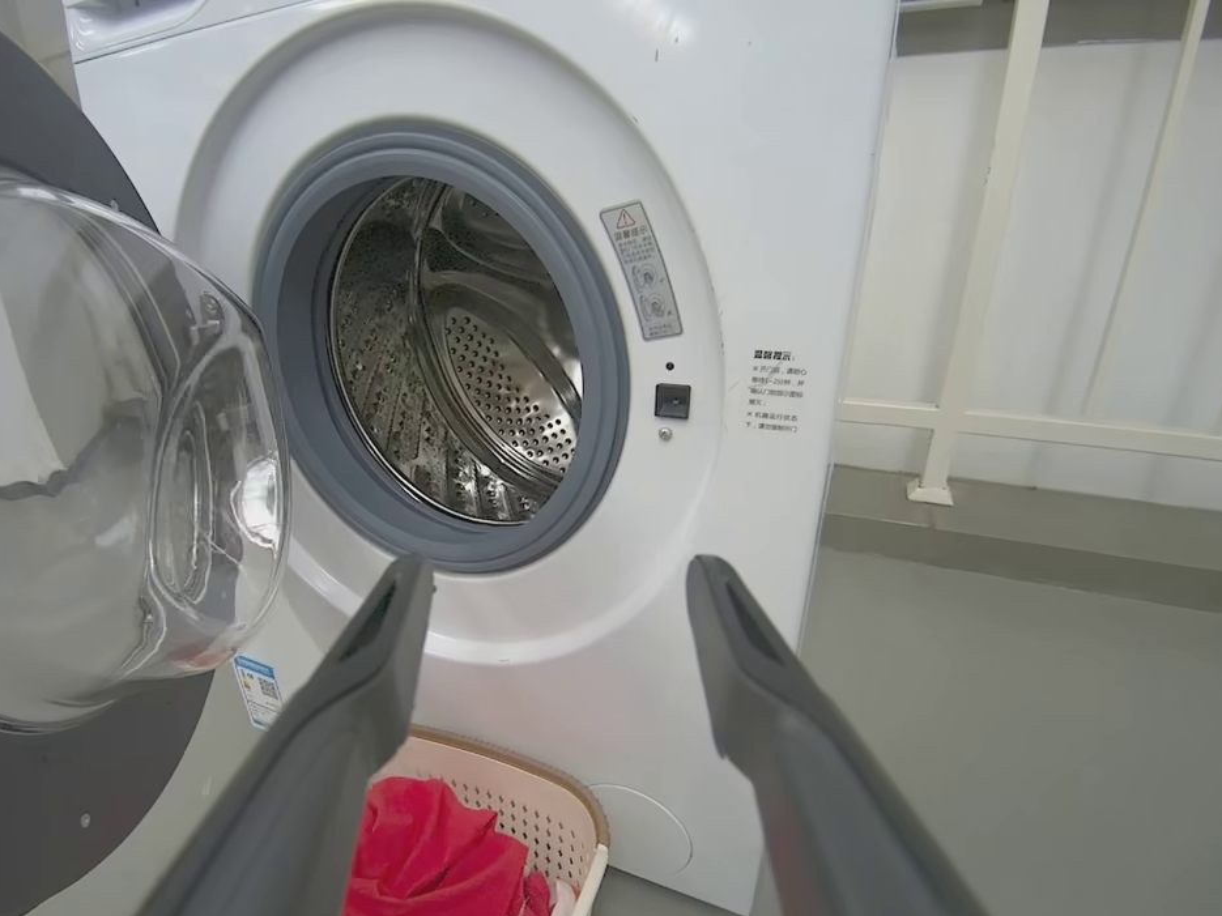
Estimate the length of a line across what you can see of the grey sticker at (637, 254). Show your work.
Real span ≈ 8.2 cm
Edge pixels: (620, 205), (667, 336)
Span in the image = sqrt((667 - 620)^2 + (336 - 205)^2) = 139 px
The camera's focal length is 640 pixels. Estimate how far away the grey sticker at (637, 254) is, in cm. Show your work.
Distance = focal length * real span / span in the image = 640 * 8.2 / 139 = 37.8 cm
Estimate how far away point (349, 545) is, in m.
0.610
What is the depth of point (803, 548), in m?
0.401
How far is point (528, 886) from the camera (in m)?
0.552
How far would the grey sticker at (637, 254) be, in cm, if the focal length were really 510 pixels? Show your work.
Distance = focal length * real span / span in the image = 510 * 8.2 / 139 = 30.1 cm
